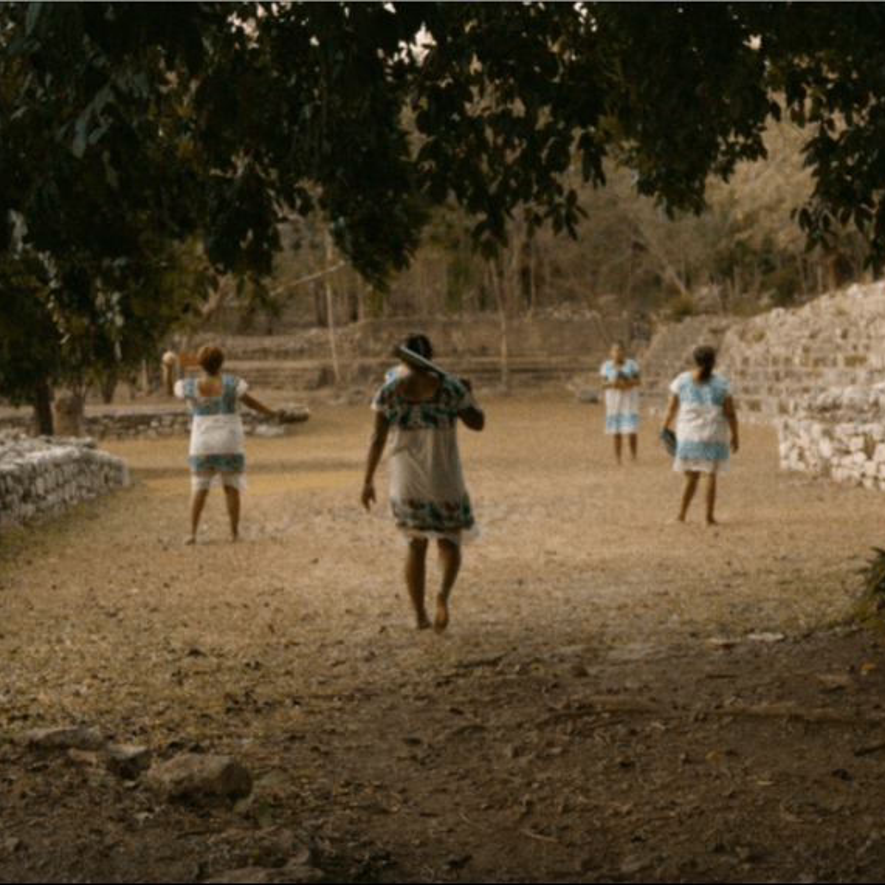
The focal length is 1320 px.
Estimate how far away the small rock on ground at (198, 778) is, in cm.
456.2
